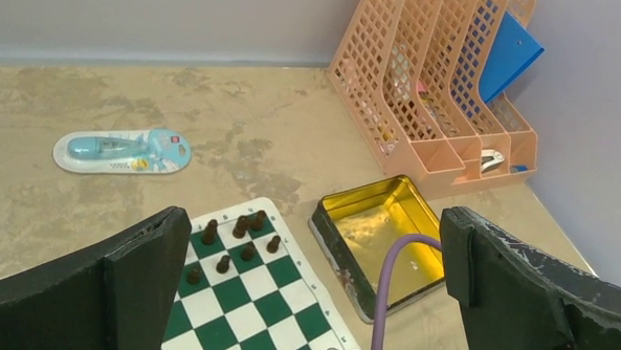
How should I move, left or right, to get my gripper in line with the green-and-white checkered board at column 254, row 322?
Pretty sure it's left.

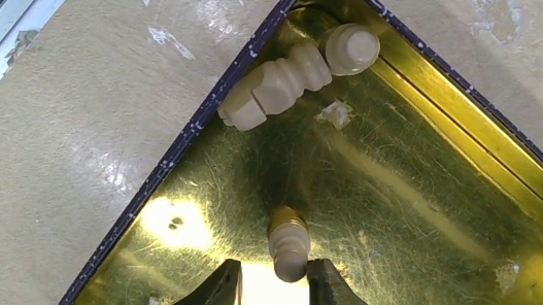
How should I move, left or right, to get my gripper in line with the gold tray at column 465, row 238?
Pretty sure it's right.

